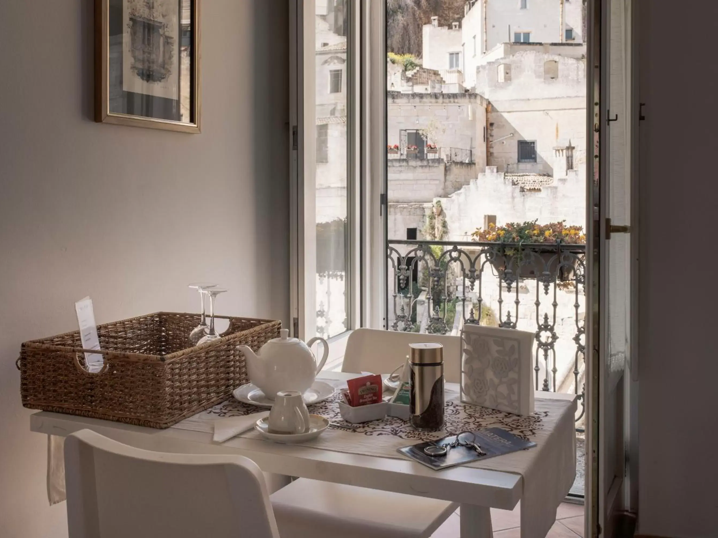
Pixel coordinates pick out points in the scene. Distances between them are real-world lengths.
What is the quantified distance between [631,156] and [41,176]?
179cm

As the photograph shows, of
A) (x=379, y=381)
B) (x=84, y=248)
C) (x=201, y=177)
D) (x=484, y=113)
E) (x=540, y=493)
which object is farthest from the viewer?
(x=484, y=113)

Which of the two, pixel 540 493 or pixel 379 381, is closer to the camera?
pixel 540 493

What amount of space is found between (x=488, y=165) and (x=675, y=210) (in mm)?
1329

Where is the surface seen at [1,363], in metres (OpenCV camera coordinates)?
(-0.83, 0.22, 1.67)

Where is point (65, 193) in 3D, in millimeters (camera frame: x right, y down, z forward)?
(-750, -193, 1825)

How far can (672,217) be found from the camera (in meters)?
2.44

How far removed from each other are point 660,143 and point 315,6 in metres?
1.42

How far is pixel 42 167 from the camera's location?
5.76 ft

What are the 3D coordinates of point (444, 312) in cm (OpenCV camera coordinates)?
(46, 24, 381)

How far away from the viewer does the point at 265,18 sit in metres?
2.63

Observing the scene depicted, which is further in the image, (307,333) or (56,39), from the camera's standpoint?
(307,333)

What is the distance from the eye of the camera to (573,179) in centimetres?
342

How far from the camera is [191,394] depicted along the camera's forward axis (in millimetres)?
1569

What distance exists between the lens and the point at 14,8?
5.48ft

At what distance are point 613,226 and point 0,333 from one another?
1.60 meters

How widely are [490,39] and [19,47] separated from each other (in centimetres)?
249

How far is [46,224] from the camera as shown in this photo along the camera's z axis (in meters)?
1.78

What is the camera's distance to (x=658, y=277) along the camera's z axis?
8.05 feet

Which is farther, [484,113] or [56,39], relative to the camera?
[484,113]

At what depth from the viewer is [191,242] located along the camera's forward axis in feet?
7.52

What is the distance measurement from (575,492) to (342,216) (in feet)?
5.13

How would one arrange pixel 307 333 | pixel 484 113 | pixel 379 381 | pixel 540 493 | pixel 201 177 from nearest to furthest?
1. pixel 540 493
2. pixel 379 381
3. pixel 201 177
4. pixel 307 333
5. pixel 484 113
